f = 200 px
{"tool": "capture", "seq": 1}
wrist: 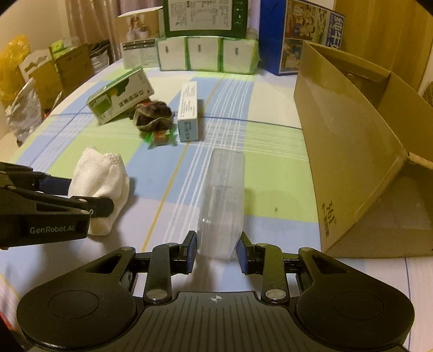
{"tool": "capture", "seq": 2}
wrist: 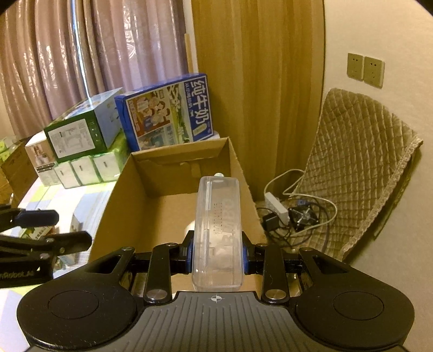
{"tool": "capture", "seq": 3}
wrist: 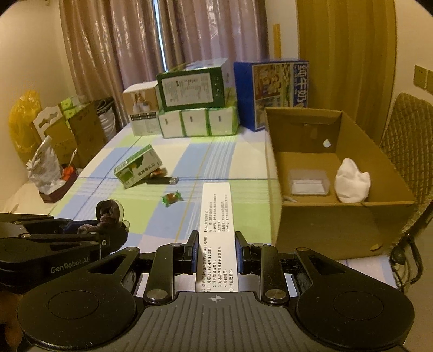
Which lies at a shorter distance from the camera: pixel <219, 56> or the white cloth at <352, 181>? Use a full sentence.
Of the two, pixel <219, 56> and the white cloth at <352, 181>, the one nearest the camera is the white cloth at <352, 181>.

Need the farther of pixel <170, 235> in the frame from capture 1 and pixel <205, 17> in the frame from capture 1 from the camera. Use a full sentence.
Of the pair pixel <170, 235> in the frame from capture 1 and pixel <205, 17> in the frame from capture 1, the one farther out is pixel <205, 17> in the frame from capture 1.

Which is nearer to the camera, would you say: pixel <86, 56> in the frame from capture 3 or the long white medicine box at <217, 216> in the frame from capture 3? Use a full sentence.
In the comparison between pixel <86, 56> in the frame from capture 3 and the long white medicine box at <217, 216> in the frame from capture 3, the closer to the camera is the long white medicine box at <217, 216> in the frame from capture 3.

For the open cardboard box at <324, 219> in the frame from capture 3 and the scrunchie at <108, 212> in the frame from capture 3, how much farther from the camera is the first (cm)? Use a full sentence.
The extra depth of the open cardboard box at <324, 219> in the frame from capture 3 over the scrunchie at <108, 212> in the frame from capture 3 is 3.2 cm.

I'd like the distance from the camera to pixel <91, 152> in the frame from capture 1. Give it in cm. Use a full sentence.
Pixel <91, 152> in the frame from capture 1 appears at a camera distance of 17.4 cm.

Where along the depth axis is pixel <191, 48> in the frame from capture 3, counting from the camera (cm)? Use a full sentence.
The z-distance from the camera to pixel <191, 48> in the frame from capture 3 is 127.8 cm.

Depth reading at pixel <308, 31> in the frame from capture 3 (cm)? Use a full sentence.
The camera sees pixel <308, 31> in the frame from capture 3 at a depth of 53.8 cm.

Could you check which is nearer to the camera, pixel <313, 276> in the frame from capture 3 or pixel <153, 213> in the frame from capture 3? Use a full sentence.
Of pixel <313, 276> in the frame from capture 3 and pixel <153, 213> in the frame from capture 3, the lower depth value goes to pixel <313, 276> in the frame from capture 3.

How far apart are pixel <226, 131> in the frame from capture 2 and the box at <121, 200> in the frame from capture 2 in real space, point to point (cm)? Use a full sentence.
A straight line from pixel <226, 131> in the frame from capture 2 to the box at <121, 200> in the frame from capture 2 would be 53.1 cm long.

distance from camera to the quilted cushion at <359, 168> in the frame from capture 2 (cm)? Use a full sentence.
Looking through the camera, the quilted cushion at <359, 168> in the frame from capture 2 is about 50.5 cm away.

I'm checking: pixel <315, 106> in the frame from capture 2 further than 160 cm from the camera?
no

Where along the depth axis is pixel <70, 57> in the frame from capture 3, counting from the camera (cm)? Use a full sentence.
Pixel <70, 57> in the frame from capture 3 lies at roughly 126.8 cm from the camera.

